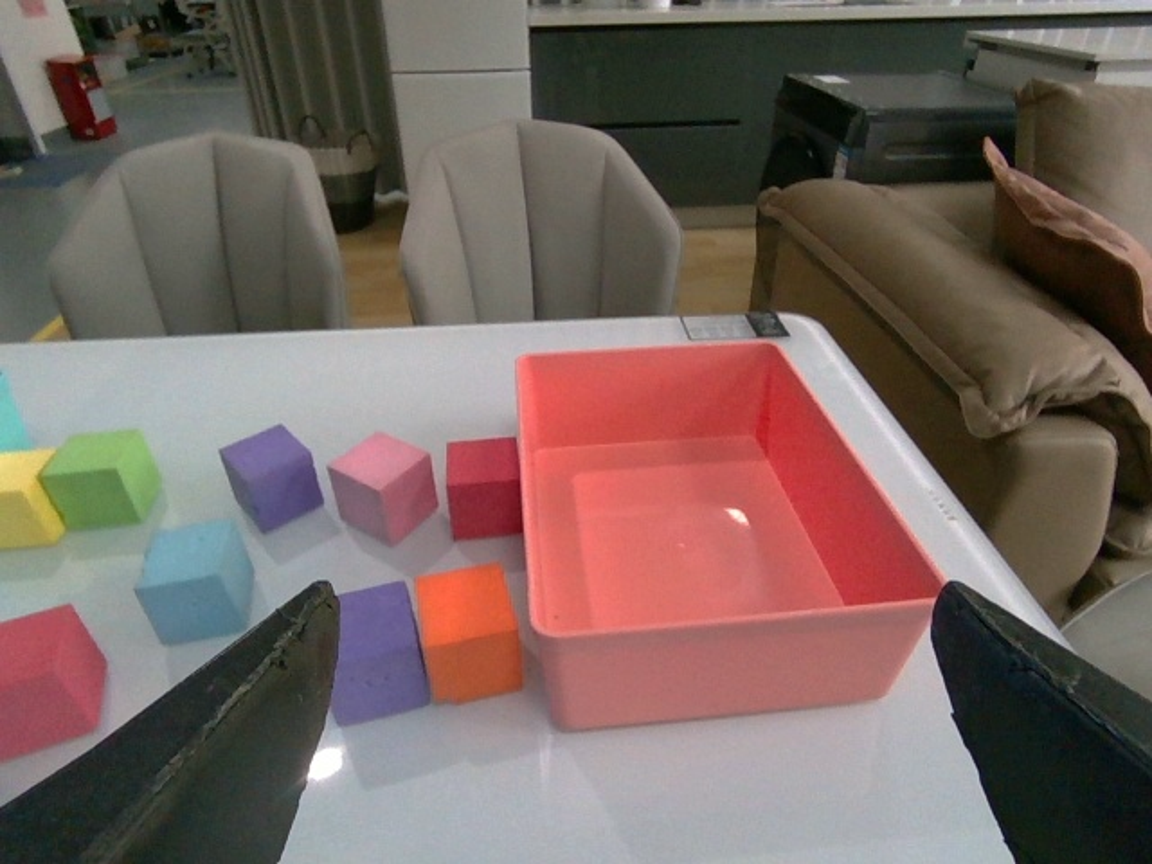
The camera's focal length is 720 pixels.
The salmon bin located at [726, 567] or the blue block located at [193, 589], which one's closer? the blue block
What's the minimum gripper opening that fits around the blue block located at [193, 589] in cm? 8.2 cm
